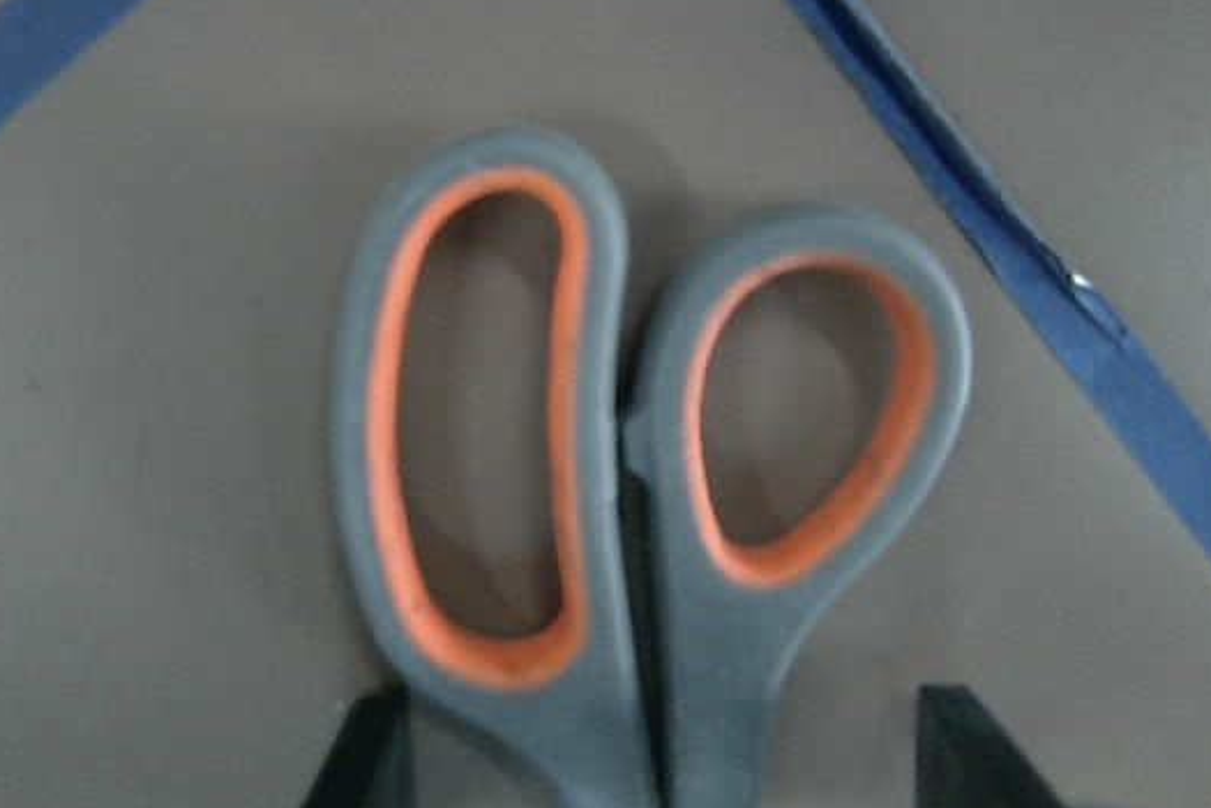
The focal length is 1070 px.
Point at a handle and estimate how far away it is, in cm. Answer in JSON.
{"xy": [554, 693], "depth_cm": 13.6}
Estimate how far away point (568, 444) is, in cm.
13.3
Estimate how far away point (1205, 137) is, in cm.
14.0
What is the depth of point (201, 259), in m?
0.13
